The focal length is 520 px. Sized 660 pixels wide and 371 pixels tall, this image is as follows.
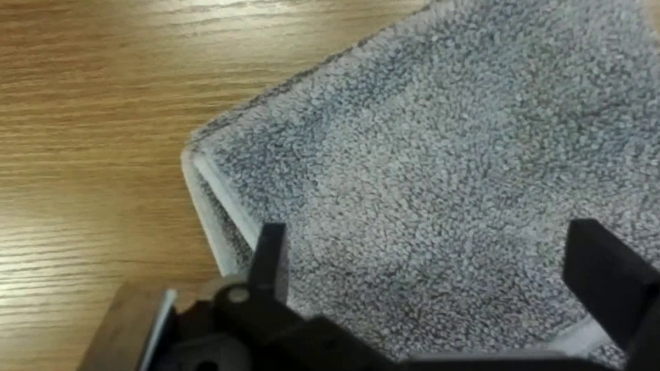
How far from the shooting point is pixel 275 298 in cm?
11.5

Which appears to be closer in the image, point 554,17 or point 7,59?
point 554,17

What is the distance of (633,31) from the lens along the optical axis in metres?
0.198

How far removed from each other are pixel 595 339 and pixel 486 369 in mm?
149

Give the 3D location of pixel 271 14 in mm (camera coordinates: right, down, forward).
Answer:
(-24, -72, 217)

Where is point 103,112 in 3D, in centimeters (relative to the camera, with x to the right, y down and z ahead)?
(-10.2, -3.3, 23.5)

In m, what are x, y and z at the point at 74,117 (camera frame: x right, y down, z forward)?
(-0.116, -0.031, 0.237)

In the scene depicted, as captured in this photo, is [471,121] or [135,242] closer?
[471,121]

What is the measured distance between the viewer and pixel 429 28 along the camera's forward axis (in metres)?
0.207

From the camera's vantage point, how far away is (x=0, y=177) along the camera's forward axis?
0.248m

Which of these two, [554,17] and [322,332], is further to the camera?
[554,17]

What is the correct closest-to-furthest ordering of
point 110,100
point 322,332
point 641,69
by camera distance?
point 322,332
point 641,69
point 110,100

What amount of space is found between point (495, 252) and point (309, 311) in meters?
0.084

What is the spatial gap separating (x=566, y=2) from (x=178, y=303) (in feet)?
0.691

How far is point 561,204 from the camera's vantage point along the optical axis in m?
0.210

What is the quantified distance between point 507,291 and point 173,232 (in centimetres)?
15.0

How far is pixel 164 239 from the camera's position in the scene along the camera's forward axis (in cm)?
23.9

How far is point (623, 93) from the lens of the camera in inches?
7.93

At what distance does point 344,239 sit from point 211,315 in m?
0.115

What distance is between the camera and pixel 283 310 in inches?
4.27

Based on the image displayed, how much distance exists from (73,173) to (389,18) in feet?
0.521

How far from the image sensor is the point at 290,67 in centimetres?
21.8

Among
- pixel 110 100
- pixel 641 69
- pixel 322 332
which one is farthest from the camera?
pixel 110 100
